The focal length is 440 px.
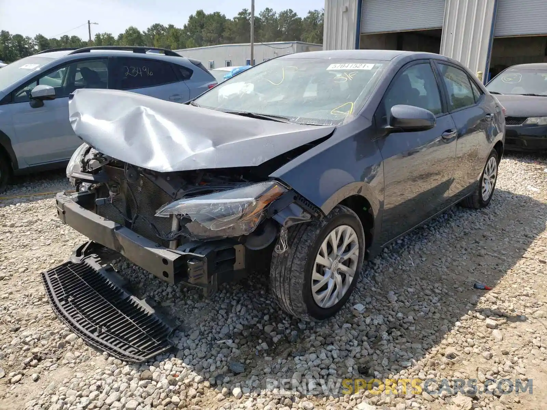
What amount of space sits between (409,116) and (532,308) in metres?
1.71

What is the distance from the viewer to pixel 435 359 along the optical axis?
264cm

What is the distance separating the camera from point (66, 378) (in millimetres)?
2398

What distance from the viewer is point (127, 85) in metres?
6.44

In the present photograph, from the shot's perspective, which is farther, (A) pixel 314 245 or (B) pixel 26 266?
(B) pixel 26 266

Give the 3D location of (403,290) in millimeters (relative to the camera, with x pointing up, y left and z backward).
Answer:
(-667, -1016, -3422)

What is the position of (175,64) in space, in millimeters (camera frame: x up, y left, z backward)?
(2254, 1565, -7020)

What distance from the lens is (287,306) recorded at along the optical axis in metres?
2.69

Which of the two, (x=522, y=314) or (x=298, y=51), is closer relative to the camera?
(x=522, y=314)

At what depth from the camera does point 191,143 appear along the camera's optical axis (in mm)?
2578

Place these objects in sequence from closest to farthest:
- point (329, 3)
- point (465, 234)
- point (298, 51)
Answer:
point (465, 234), point (329, 3), point (298, 51)

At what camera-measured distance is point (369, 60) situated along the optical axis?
3.56m

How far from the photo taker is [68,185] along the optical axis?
19.6 feet

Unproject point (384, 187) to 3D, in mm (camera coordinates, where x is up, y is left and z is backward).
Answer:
(128, -790, -3129)

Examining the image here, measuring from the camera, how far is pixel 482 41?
47.6 ft

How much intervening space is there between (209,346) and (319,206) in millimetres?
1089

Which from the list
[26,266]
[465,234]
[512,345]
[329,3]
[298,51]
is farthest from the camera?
[298,51]

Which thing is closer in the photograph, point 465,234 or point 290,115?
point 290,115

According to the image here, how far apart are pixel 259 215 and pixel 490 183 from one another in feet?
13.4

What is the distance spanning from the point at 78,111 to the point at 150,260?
59.1 inches

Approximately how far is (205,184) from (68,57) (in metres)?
4.59

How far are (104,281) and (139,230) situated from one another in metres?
0.65

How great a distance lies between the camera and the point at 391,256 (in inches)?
157
